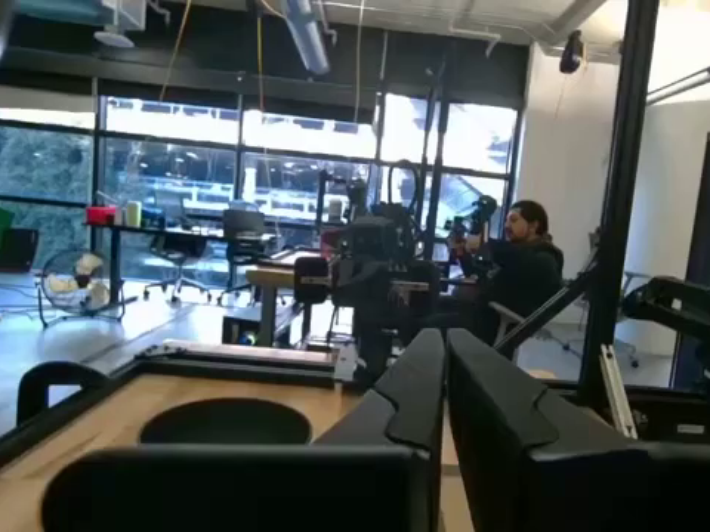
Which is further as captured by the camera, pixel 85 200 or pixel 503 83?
pixel 85 200

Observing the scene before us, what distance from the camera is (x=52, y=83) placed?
471.4 cm

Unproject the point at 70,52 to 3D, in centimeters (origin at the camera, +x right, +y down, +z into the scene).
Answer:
(-259.1, -195.9, 466.3)

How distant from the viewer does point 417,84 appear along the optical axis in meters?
4.481

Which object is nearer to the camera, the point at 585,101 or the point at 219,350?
the point at 219,350

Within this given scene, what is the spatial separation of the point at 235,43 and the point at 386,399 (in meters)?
5.081

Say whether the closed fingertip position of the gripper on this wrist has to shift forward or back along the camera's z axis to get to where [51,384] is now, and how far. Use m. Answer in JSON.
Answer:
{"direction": "forward", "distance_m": 0.574}

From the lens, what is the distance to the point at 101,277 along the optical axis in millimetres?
4616

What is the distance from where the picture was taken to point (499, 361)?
84mm

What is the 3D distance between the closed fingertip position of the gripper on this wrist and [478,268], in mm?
2418

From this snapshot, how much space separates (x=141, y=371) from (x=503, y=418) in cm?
82.6

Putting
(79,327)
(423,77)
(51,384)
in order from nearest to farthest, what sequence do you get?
(51,384)
(79,327)
(423,77)

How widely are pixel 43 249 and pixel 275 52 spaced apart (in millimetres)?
2881

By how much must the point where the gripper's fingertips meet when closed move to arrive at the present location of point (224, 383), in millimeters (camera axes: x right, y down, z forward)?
(-226, 166, 673)

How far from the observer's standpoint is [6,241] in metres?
4.834

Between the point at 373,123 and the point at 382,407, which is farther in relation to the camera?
the point at 373,123

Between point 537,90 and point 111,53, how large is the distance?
394.3 cm

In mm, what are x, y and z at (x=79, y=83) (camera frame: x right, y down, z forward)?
(-2535, -1691, 4699)

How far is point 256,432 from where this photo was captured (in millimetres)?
519

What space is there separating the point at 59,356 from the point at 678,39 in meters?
5.026

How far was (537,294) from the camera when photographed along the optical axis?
228.4cm

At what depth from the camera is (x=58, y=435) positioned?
58.5 centimetres

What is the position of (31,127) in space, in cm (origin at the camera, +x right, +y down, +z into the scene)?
(-299.5, -128.9, 477.3)

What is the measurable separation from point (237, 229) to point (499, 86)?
277.1 cm

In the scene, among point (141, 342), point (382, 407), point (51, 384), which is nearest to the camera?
point (382, 407)

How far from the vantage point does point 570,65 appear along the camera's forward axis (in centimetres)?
398.5

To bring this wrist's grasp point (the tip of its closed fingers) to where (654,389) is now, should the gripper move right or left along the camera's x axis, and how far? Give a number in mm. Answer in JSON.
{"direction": "right", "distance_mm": 520}
